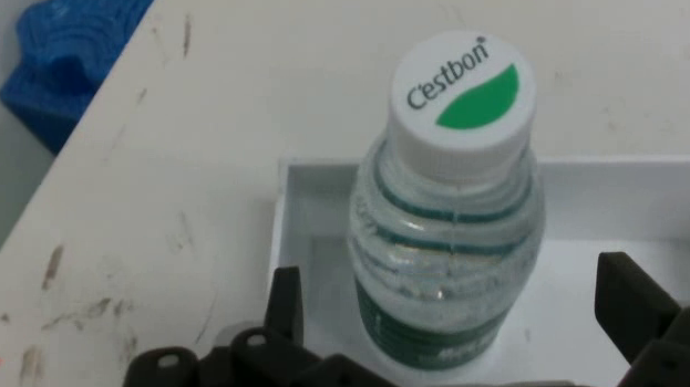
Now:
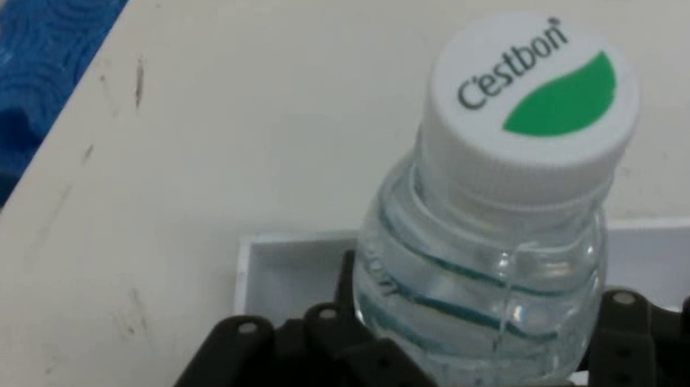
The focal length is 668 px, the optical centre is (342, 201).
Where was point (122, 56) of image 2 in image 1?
[171, 12]
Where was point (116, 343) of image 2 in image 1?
[167, 256]
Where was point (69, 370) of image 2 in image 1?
[126, 277]
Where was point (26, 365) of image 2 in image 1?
[89, 271]
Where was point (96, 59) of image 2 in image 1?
[149, 13]
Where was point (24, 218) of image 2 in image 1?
[87, 149]
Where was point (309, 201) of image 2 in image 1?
[334, 144]
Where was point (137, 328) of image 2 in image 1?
[184, 245]
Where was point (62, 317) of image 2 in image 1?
[120, 233]
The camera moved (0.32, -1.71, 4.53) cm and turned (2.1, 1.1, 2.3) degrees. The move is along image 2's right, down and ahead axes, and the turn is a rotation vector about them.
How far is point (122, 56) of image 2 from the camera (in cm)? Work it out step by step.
In image 1: (171, 12)
Lens distortion: small
With the camera's turn undone = (171, 12) rotated by (-2.1, -1.1, -2.3) degrees = (152, 44)
Disparity in x = 152 - 122 = 30 px
Pixels from centre = 152 - 342 = -190 px
Depth = (focal length × move right - pixels from centre × move ahead) / disparity = (668 × 0.32 - (-190) × 4.53) / 30 = (213.76 - (-860.7)) / 30 = 1074.46 / 30 = 35.8 cm
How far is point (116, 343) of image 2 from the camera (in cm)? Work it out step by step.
In image 1: (167, 256)
Lens distortion: small
With the camera's turn undone = (167, 256) rotated by (-2.1, -1.1, -2.3) degrees = (155, 288)
Disparity in y = 288 - 343 = -55 px
Pixels from centre = 288 - 201 = 87 px
Depth = (focal length × move down - pixels from centre × move ahead) / disparity = (668 × (-1.71) - 87 × 4.53) / (-55) = (-1142.28 - 394.11) / (-55) = -1536.39 / (-55) = 27.9 cm
